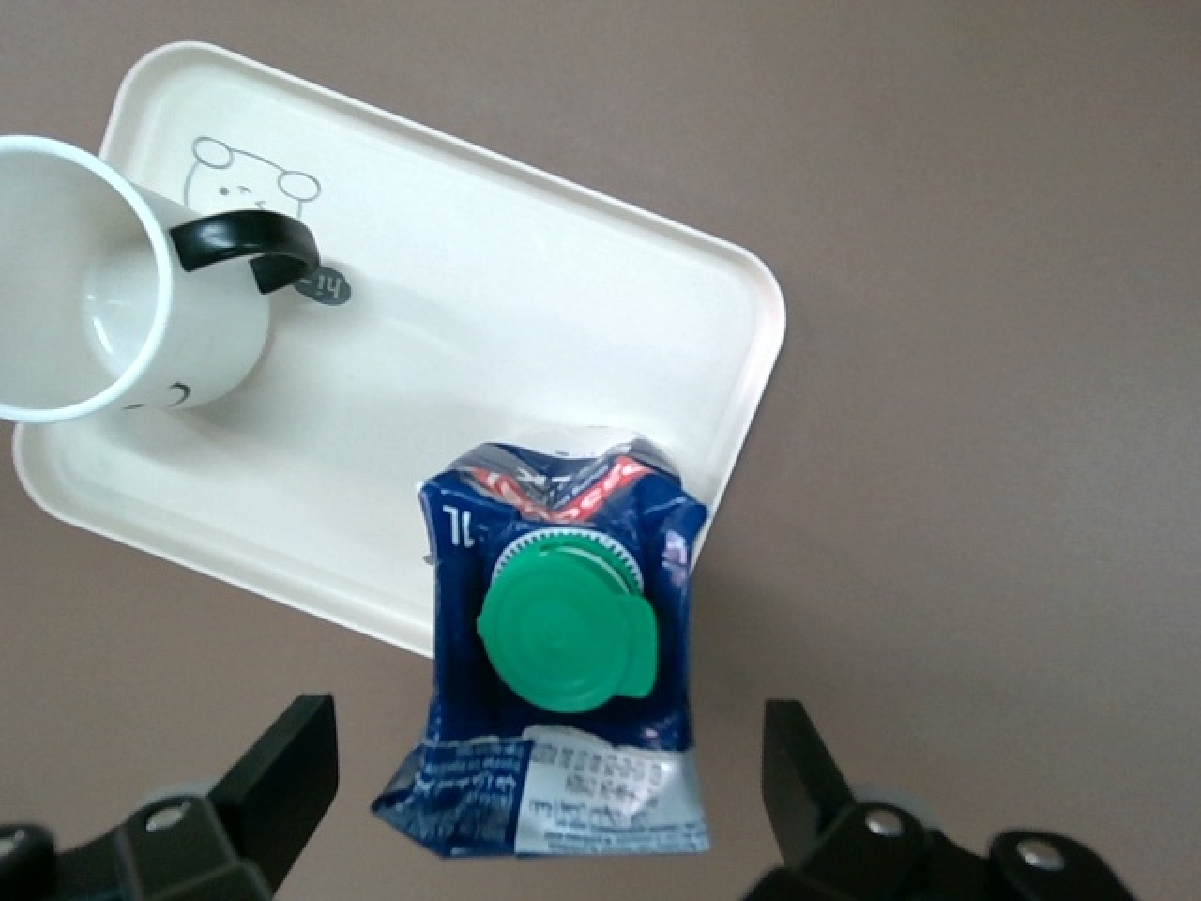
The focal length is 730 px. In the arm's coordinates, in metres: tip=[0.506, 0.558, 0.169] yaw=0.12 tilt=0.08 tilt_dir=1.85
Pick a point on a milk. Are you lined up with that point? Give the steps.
Milk: at (563, 629)
Going straight down, the gripper lands at: (557, 717)
Gap right in the picture ≈ 0.004 m
Gap up in the picture ≈ 0.029 m
Picture right, in the arm's axes = (cos(yaw), sin(yaw)) = (cos(0.12), sin(0.12)) = (0.993, 0.120)
Picture up, in the arm's axes = (-sin(yaw), cos(yaw)) = (-0.120, 0.993)
Move = gap right × picture right + gap up × picture up = 0.004 × (0.993, 0.120) + 0.029 × (-0.120, 0.993) = (0.000, 0.029) m
New position = tip + move = (0.506, 0.558) + (0.000, 0.029) = (0.506, 0.587) m
Length of the move = √(0.000² + 0.029²) = 0.029 m
Lined up (within 0.02 m)? 0.029 ≥ 0.02, so no
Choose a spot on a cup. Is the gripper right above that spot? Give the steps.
Cup: at (94, 282)
Going straight down, the gripper lands at: (557, 717)
Gap right in the picture ≈ -0.218 m
Gap up in the picture ≈ 0.134 m
Picture right, in the arm's axes = (cos(yaw), sin(yaw)) = (cos(0.12), sin(0.12)) = (0.993, 0.120)
Picture up, in the arm's axes = (-sin(yaw), cos(yaw)) = (-0.120, 0.993)
Move = gap right × picture right + gap up × picture up = -0.218 × (0.993, 0.120) + 0.134 × (-0.120, 0.993) = (-0.233, 0.107) m
New position = tip + move = (0.506, 0.558) + (-0.233, 0.107) = (0.273, 0.665) m
Length of the move = √((-0.233)² + 0.107²) = 0.256 m
Lined up (within 0.02 m)? 0.256 ≥ 0.02, so no
